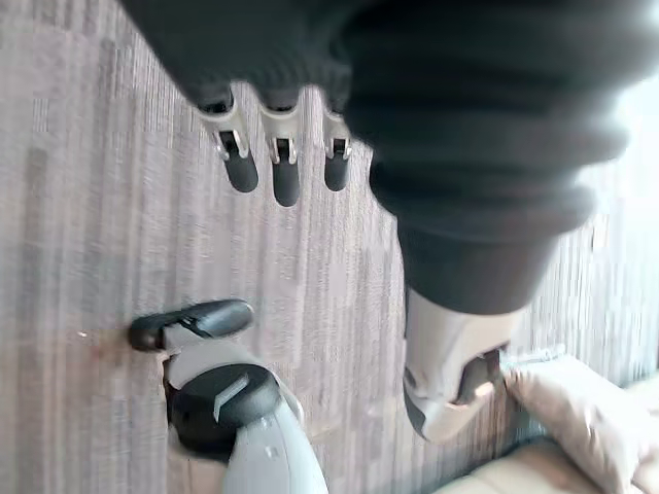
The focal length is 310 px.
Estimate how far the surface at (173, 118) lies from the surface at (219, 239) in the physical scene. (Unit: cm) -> They're about 20.7 cm apart.
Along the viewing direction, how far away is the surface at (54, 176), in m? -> The depth is 0.448 m.
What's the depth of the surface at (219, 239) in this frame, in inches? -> Maybe 22.2 in.
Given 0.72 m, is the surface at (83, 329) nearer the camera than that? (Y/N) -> Y.
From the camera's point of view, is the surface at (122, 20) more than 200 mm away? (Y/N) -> Y.
